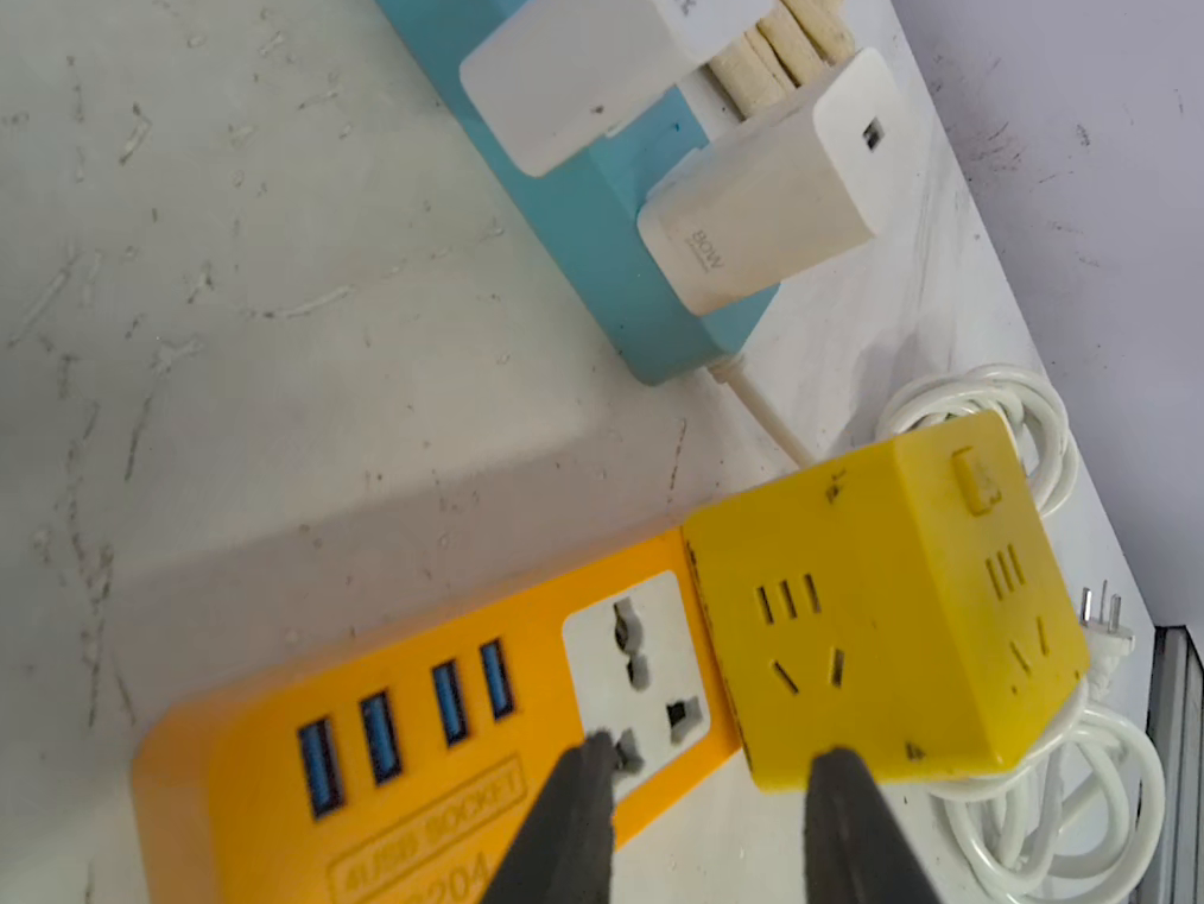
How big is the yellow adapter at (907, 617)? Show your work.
Physical span ≈ 8.0 cm
Edges: (724, 679), (1058, 567)
Span in the image = √((1058 − 724)² + (679 − 567)²) = 352 px
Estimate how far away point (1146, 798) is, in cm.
28.8
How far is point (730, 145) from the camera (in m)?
0.193
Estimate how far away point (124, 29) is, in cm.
15.4
